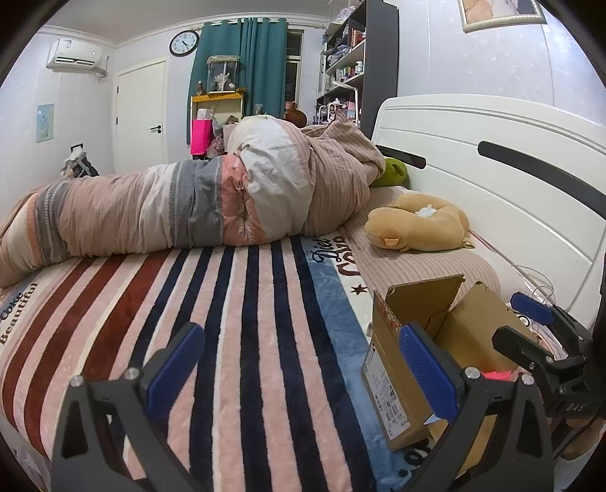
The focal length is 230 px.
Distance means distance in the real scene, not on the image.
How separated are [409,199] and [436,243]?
226 mm

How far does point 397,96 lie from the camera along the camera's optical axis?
121.8cm

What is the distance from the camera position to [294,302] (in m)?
0.487

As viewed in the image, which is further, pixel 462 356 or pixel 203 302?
pixel 203 302

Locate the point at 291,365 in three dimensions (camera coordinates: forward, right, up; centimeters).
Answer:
(35.0, -1.8, -17.8)

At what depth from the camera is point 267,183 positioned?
1.861ft

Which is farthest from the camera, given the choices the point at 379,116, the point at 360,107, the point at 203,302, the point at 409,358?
the point at 360,107

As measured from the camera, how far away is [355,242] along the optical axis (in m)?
0.686

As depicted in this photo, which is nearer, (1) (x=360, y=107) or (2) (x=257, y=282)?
(2) (x=257, y=282)

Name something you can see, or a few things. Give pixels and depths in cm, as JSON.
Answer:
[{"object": "bed", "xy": [246, 302], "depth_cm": 47.6}, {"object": "door", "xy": [141, 113], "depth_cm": 212.3}]

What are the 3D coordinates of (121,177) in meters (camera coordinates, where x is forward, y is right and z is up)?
(0.535, -0.572, 0.249)

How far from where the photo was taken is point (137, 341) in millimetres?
335

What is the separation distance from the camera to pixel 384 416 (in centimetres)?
24.2

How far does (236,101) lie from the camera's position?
87.87 inches

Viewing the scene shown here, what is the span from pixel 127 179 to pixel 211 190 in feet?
0.945

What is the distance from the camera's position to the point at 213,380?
305 millimetres

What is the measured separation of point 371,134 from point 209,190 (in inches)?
48.46

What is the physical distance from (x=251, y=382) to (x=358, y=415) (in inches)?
6.62
